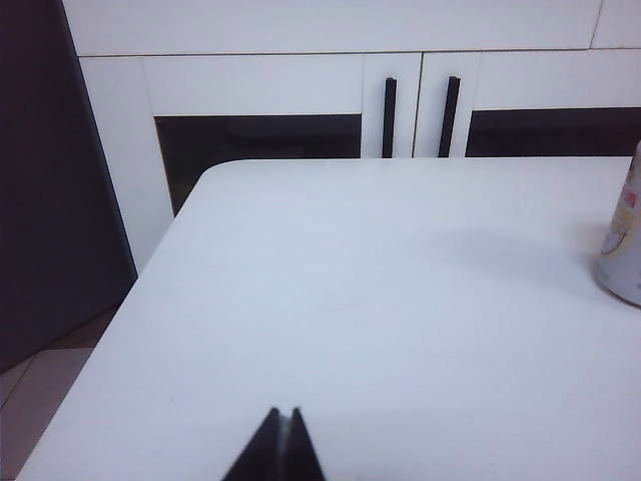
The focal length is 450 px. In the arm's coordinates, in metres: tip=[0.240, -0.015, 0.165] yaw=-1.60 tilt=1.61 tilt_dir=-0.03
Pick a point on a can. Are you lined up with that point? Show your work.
Can: at (617, 270)
Going straight down, the gripper lands: below the image
Error right in the image ≈ 0.201 m
Error up in the image ≈ 0.199 m
Image right, in the arm's axes = (cos(yaw), sin(yaw)) = (cos(-1.60), sin(-1.60)) = (-0.029, -1.000)
Image up, in the arm's axes = (-sin(yaw), cos(yaw)) = (1.000, -0.029)
Move = error right × image right + error up × image up = 0.201 × (-0.029, -1.000) + 0.199 × (1.000, -0.029) = (0.193, -0.207) m
Goal = tip + move = (0.240, -0.015) + (0.193, -0.207) = (0.433, -0.222) m
Distance to move = √(0.193² + (-0.207)²) = 0.283 m
Lined up (within 0.02 m)? 0.283 ≥ 0.02, so no
